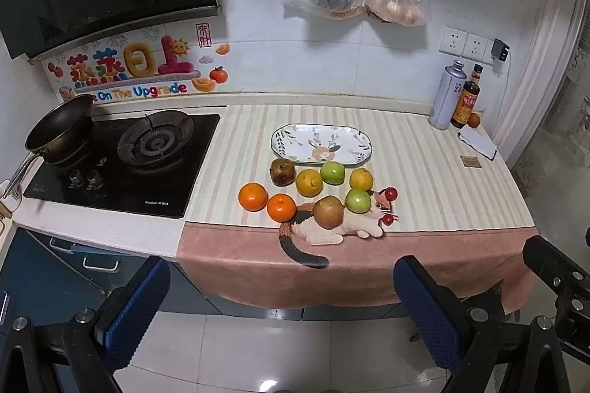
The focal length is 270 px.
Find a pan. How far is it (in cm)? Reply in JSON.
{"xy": [57, 130], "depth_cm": 76.6}
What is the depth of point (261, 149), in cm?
75.8
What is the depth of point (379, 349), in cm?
102.1
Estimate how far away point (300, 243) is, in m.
0.563
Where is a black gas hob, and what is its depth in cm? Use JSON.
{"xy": [96, 179], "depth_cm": 64.8}
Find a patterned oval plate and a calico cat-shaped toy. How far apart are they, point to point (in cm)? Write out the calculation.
Patterned oval plate: at (307, 144), depth ~ 75.6 cm
Calico cat-shaped toy: at (363, 225), depth ~ 58.6 cm
Offset in the image plane ~ 23.2 cm
Depth offset = 75.6 - 58.6 = 17.0 cm
Total distance = sqrt(offset in the image plane**2 + depth offset**2) = sqrt(23.2**2 + 17.0**2) = 28.8 cm
